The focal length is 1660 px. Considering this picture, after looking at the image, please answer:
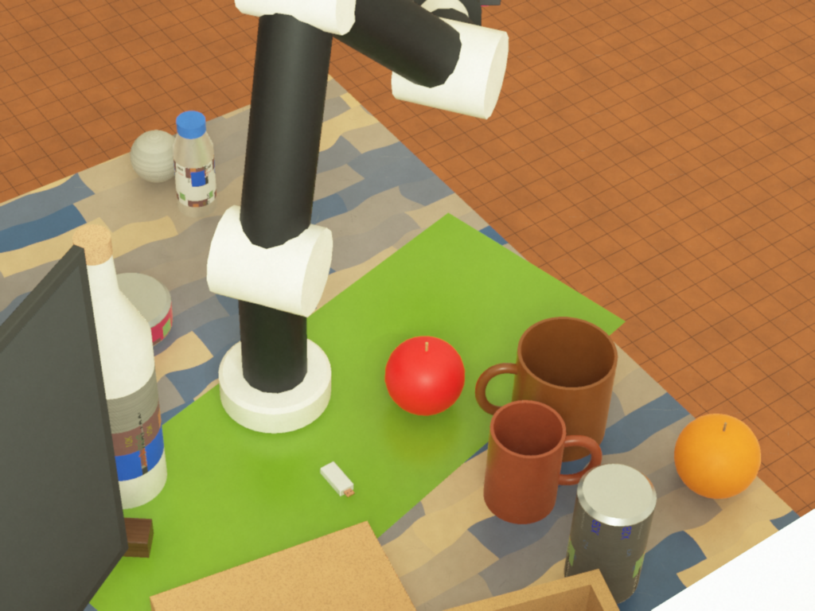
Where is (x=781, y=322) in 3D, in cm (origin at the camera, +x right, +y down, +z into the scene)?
(64.2, 2.9, 284.0)

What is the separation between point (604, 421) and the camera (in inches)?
61.01

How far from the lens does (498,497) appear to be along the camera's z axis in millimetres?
1489

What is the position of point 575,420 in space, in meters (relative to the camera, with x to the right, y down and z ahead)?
(0.153, 0.105, 1.514)

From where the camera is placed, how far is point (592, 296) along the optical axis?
9.416ft

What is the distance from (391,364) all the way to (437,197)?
31.0 centimetres

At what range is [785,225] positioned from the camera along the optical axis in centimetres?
301.4

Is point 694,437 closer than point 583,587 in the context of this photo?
No

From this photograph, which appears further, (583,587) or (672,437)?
(672,437)

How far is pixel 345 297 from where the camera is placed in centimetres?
170.0

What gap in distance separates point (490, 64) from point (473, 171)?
1.605 meters

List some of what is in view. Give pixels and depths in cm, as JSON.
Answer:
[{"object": "can", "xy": [611, 527], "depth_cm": 136.0}, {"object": "bottle", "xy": [194, 166], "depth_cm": 172.8}]

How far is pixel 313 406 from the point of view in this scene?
156.1cm

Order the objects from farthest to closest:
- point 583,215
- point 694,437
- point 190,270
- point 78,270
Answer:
1. point 583,215
2. point 190,270
3. point 694,437
4. point 78,270

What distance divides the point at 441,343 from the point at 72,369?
1.685 ft

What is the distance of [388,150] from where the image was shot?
6.125 feet

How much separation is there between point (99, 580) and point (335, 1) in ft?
1.615

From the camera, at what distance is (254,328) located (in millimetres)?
1502
